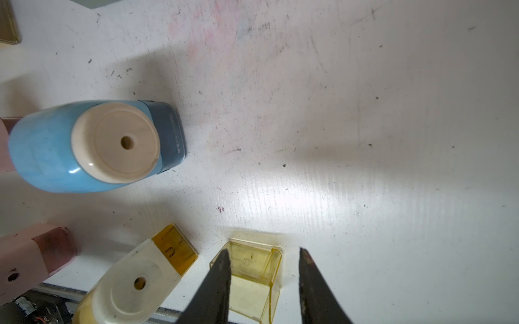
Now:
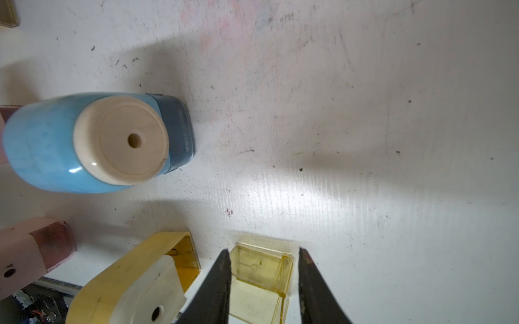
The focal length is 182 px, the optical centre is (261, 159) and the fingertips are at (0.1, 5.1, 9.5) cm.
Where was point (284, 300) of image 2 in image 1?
[272, 289]
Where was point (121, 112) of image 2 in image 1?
[114, 117]
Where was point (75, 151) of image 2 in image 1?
[73, 153]
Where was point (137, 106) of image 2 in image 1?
[129, 111]
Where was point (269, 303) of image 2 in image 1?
[260, 295]
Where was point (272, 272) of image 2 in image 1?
[263, 264]
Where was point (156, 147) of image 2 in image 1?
[148, 148]
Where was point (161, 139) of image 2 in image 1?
[152, 141]
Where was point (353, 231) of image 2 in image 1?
[335, 221]
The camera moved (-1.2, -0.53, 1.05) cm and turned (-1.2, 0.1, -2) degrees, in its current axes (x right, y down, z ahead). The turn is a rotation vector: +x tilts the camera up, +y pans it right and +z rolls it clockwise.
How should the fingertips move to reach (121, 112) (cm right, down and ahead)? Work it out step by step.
Match in image 1: (114, 117)
Lens distortion: small
With the camera's turn undone = (114, 117) rotated by (1.2, -0.1, 2) degrees = (114, 108)
Shift in x = 114 - 121 = -7 px, too small to triangulate
Estimated depth: about 10.0 cm
Right of the camera: about -7.7 cm
Down from the camera: about -2.4 cm
Offset = (right, down, depth) - fingertips = (-7.7, -2.4, 10.0) - (0.1, 5.1, 9.5) = (-7.8, -7.5, 0.5) cm
Would the fingertips close on that exact spot? no
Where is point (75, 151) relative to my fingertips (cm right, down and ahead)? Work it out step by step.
Match in image 1: (73, 153)
Lens distortion: small
With the camera's turn undone = (73, 153) rotated by (1.2, -0.1, 2) degrees = (72, 143)
Shift in y = 143 - 151 = -8 px, too small to triangulate
Estimated depth: about 8.8 cm
Right of the camera = (x - centre x) * depth / focal length = (75 - 261) * 8.8 / 182 = -9.0 cm
Down from the camera = (y - centre y) * depth / focal length = (151 - 159) * 8.8 / 182 = -0.4 cm
Offset = (right, down, depth) - fingertips = (-9.0, -0.4, 8.8) - (0.1, 5.1, 9.5) = (-9.1, -5.5, -0.7) cm
Would the fingertips close on that exact spot? no
